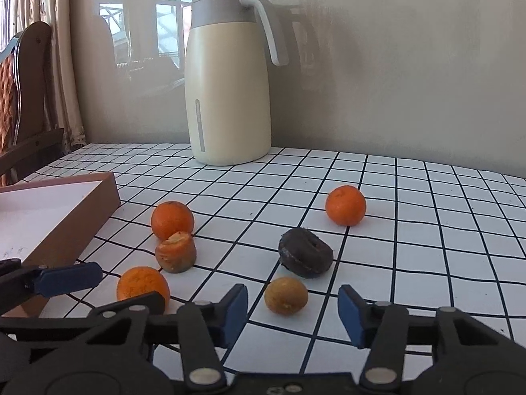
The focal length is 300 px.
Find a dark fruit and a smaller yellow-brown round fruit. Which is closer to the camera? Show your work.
Dark fruit: at (304, 254), depth ≈ 21.5 cm
Smaller yellow-brown round fruit: at (286, 294), depth ≈ 18.6 cm
Depths: 18.6 < 21.5
Answer: smaller yellow-brown round fruit
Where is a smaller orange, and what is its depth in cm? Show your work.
Location: (344, 203)
Edge pixels: (331, 191), (360, 220)
Size in the image = √((360 - 331)² + (220 - 191)²) = 41 px
Physical size ≈ 3.9 cm
Distance = focal length · physical size / size in the image = 300 · 3.9 / 41 = 28.5 cm
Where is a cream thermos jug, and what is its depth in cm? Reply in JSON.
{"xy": [226, 71], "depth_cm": 37.3}
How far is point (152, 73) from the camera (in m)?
0.549
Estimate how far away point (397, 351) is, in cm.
6.6
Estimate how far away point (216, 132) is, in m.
0.411
